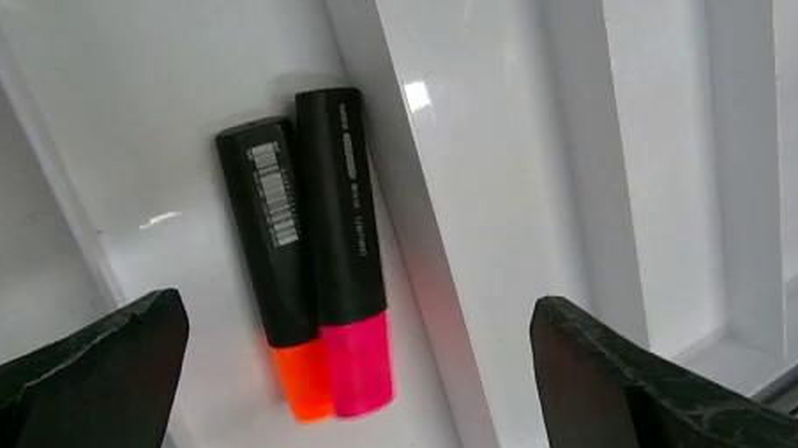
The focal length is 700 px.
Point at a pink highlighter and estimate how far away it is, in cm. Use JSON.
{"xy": [346, 261], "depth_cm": 22.5}
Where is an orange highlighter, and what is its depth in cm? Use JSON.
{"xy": [293, 279], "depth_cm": 22.5}
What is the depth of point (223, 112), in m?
0.216
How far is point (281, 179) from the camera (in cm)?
21.5
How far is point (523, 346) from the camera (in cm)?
29.6
